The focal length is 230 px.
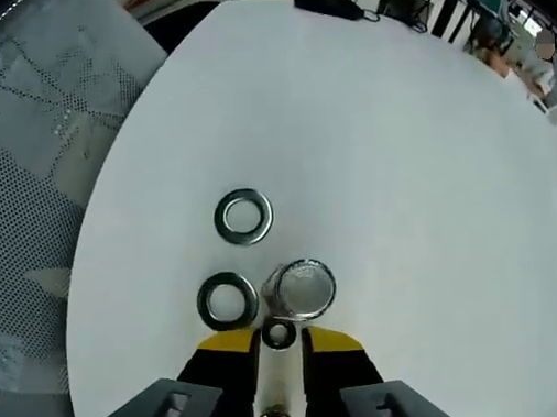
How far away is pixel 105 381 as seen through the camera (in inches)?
3.87

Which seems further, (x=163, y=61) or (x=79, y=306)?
(x=163, y=61)

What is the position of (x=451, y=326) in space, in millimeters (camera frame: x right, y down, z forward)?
(128, 82, 118)

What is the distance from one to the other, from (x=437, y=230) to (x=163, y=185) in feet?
0.669

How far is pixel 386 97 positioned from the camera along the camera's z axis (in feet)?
0.626

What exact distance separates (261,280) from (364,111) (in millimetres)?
160

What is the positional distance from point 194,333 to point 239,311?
1.27 inches

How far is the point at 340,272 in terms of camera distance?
0.436 feet

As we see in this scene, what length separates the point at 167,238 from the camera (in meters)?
0.139

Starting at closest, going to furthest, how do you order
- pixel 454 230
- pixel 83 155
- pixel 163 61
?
pixel 454 230 < pixel 83 155 < pixel 163 61

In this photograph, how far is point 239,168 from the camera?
157mm

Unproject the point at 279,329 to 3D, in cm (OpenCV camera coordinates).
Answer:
(0.1, 6.9, 12.0)

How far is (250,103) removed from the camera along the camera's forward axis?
181 millimetres

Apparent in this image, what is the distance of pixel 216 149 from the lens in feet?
0.537

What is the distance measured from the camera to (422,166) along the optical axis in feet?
0.533

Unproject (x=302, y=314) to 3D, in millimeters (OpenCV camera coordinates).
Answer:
(7, 31, 63)

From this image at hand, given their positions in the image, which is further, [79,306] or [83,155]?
[83,155]

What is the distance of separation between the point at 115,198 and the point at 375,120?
0.223 meters

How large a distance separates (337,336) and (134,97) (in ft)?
0.969

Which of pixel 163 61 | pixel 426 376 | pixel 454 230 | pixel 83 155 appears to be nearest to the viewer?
pixel 426 376

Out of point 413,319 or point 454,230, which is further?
point 454,230

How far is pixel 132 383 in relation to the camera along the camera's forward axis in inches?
3.98
